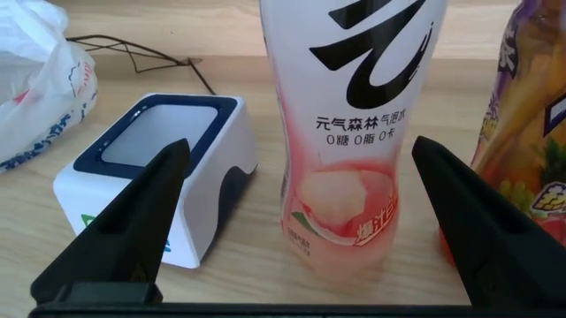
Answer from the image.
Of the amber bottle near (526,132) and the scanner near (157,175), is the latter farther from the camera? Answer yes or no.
no
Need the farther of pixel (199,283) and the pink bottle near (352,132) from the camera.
pixel (199,283)
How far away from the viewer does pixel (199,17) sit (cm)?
~51.5 centimeters
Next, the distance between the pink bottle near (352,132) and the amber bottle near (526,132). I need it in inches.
~2.9 inches
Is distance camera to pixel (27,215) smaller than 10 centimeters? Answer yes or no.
no
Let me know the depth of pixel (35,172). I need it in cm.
~28.3 centimeters
